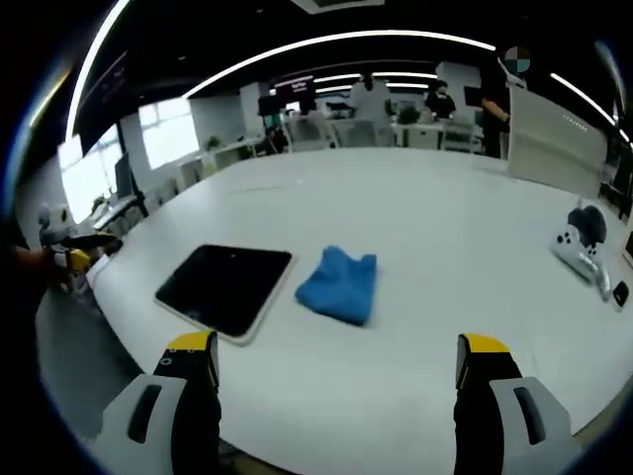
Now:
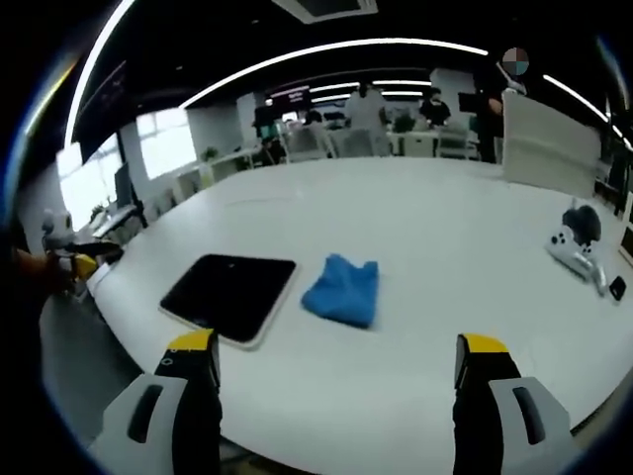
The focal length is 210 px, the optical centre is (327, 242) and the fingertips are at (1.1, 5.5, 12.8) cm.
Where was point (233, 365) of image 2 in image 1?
[226, 360]
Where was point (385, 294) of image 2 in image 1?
[382, 289]
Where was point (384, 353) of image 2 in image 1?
[379, 352]
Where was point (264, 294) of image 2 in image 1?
[259, 286]
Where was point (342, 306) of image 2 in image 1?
[338, 301]
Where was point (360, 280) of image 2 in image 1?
[357, 274]
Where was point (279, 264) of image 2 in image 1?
[275, 256]
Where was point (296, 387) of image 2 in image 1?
[287, 384]
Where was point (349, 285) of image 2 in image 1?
[346, 279]
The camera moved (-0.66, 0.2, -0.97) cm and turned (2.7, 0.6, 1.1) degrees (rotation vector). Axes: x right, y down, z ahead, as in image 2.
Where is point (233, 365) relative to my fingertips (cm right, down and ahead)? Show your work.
In image 1: (226, 360)
Lens distortion: too large to triangulate
Estimated depth ~ 18.5 cm
Right of the camera ~ -10.4 cm
Down from the camera ~ 13.6 cm
From the fingertips = (right, down, depth) - fingertips = (-10.4, 13.6, 18.5) - (1.1, 5.5, 12.8) = (-11.5, 8.1, 5.7) cm
Would the fingertips close on that exact spot? no
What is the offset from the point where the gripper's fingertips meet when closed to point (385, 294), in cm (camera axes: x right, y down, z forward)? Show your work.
In image 1: (382, 289)
Lens distortion: small
Corrected for the turn = (382, 289) rotated by (-2.7, -0.6, -1.1) degrees = (381, 298)
Disparity in x = 381 - 385 = -4 px, too small to triangulate
Estimated depth ~ 25.3 cm
Right of the camera ~ 7.3 cm
Down from the camera ~ 6.6 cm
From the fingertips = (right, down, depth) - fingertips = (7.3, 6.6, 25.3) - (1.1, 5.5, 12.8) = (6.2, 1.1, 12.5) cm
Would the fingertips close on that exact spot? no
